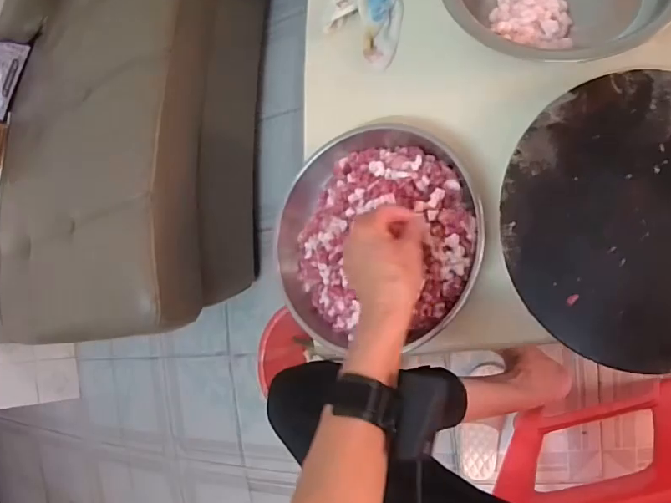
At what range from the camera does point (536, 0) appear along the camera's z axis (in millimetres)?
521

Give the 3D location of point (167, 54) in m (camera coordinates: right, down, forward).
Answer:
(-0.390, -0.428, 1.034)

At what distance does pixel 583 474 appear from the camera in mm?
871

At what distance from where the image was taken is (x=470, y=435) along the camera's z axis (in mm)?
984

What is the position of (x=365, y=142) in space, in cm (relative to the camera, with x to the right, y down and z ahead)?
(3.3, -13.3, 62.4)

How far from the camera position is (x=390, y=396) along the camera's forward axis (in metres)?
0.40

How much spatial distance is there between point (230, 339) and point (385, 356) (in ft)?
3.32

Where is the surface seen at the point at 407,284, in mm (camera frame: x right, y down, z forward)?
(63, 29, 448)

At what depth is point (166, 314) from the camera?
0.99 m

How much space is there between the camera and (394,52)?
647 mm

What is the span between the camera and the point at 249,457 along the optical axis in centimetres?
130.9

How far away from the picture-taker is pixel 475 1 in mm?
552

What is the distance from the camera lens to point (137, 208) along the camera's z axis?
99.2 cm
